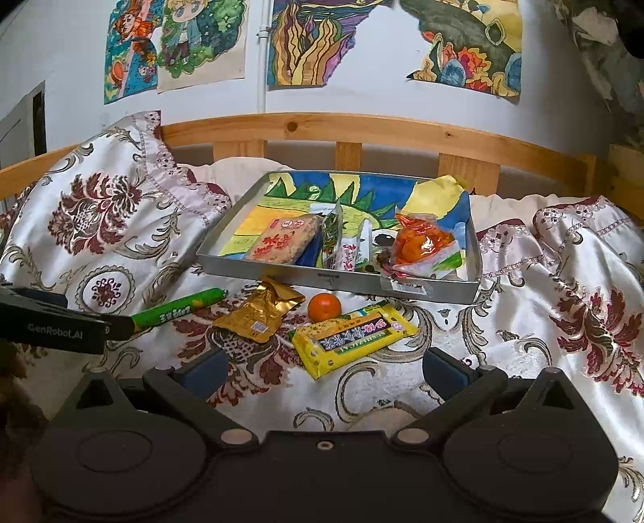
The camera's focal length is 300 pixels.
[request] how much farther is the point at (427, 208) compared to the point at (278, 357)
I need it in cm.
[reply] The point at (427, 208) is more remote from the camera than the point at (278, 357) by 20.8 cm.
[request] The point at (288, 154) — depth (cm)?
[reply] The z-distance from the camera to the point at (288, 154) is 55.0 cm.
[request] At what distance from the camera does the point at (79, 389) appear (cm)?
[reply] The distance from the camera to the point at (79, 389) is 6.2 cm.
